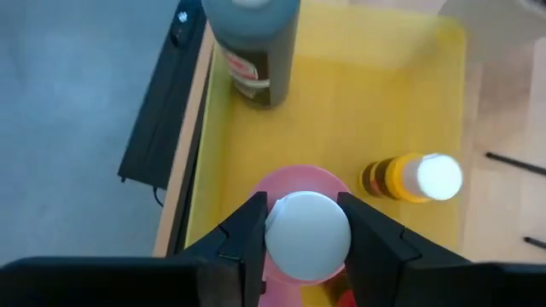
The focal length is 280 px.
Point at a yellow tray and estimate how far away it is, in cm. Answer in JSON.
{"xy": [370, 109], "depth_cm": 26.5}
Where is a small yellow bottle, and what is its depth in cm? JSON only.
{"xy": [414, 177], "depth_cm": 16.1}
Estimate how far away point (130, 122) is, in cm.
111.8
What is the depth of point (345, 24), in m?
0.225
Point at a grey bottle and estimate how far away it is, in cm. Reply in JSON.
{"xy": [252, 24], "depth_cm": 13.0}
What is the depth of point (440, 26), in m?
0.207
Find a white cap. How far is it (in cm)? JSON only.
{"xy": [308, 230], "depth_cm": 8.4}
